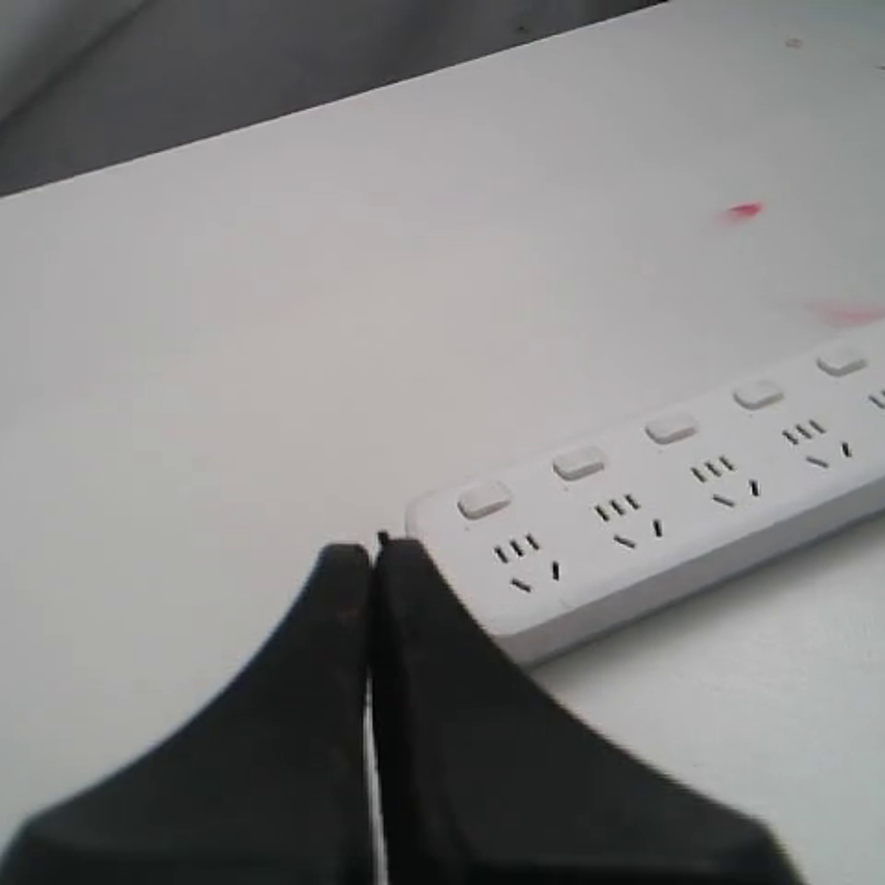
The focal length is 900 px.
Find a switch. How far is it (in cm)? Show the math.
Location: (485, 498)
Opposite edges: (460, 510), (507, 489)
Size in pixels = √((507 - 460)² + (510 - 489)²) = 51 px
Real size ≈ 2.0 cm
Distance = focal length × real size / size in pixels = 900 × 2.0 / 51 = 35.3 cm
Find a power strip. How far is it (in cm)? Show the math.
Location: (563, 544)
Opposite edges: (670, 407), (734, 574)
Size in pixels = √((734 - 670)² + (574 - 407)²) = 179 px
Real size ≈ 6.9 cm
Distance = focal length × real size / size in pixels = 900 × 6.9 / 179 = 34.7 cm
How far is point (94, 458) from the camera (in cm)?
41.9
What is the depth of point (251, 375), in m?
0.452
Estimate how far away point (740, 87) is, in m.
0.630
